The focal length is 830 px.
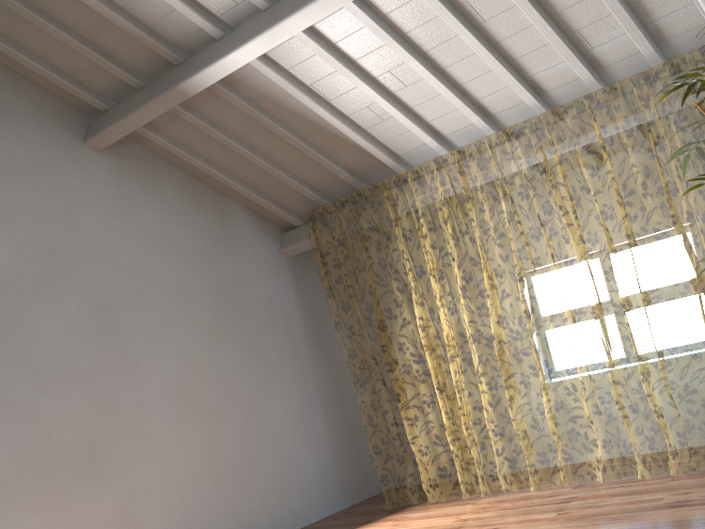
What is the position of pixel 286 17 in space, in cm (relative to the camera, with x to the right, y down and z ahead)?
(-39, -146, 499)

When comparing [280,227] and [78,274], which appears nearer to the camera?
[78,274]

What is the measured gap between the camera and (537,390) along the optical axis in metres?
14.6

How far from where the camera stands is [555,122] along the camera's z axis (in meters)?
13.8

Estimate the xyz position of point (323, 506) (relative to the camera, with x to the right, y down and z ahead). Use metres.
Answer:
(-0.25, 2.09, 7.14)

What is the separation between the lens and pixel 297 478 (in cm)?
700

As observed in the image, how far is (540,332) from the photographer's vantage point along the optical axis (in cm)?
1457

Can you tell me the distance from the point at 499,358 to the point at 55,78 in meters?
18.1

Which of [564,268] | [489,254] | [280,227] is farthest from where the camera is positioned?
[489,254]

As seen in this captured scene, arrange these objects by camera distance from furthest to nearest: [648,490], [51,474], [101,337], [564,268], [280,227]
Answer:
[564,268] > [280,227] > [101,337] > [51,474] > [648,490]

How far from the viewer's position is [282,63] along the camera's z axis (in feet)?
18.8

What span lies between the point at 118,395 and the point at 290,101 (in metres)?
2.42

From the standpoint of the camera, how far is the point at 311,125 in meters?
6.32

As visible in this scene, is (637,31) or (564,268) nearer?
(637,31)

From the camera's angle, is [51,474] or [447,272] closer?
[51,474]

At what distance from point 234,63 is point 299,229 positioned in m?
2.35

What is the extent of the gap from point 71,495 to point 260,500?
1.64m

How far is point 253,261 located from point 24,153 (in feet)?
6.90

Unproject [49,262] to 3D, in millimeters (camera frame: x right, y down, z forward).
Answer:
(-2065, -10, 5825)

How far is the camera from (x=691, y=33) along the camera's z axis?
5163mm

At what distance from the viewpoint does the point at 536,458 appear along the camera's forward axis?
1448cm

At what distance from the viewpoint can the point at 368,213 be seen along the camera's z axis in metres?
16.9

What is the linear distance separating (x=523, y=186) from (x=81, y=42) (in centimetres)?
1023
